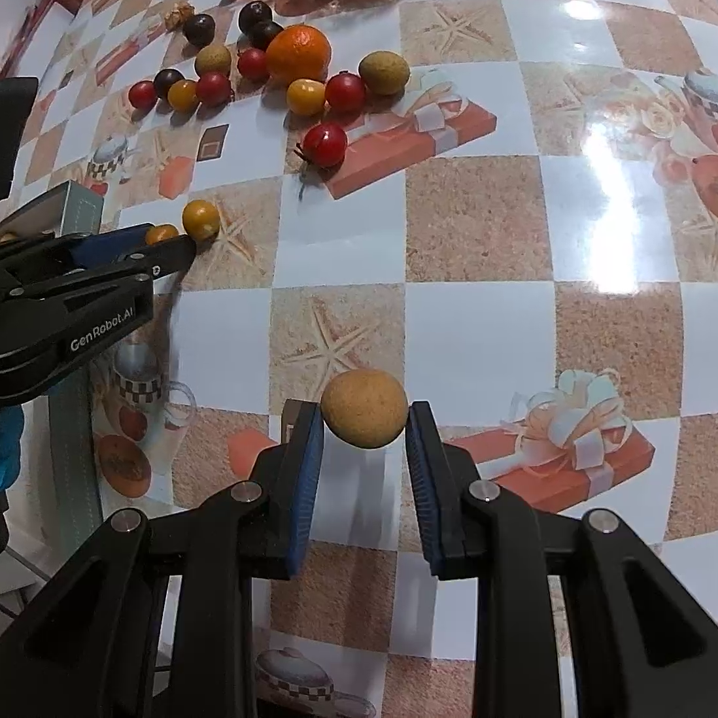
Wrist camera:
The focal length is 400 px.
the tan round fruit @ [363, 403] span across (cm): 2.5
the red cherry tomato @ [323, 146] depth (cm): 18.4
